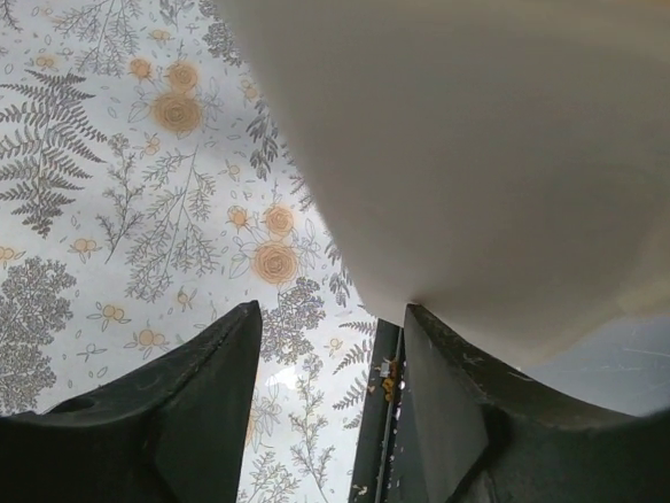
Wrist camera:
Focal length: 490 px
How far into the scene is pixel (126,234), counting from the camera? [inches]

Close to 16.6 in.

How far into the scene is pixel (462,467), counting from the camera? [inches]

Close to 3.1 in.

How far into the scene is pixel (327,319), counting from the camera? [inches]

Close to 17.9 in.

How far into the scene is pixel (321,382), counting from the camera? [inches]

Close to 17.2 in.

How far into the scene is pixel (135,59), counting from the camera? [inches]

Close to 18.6 in.

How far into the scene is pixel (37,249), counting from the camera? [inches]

Close to 15.6 in.

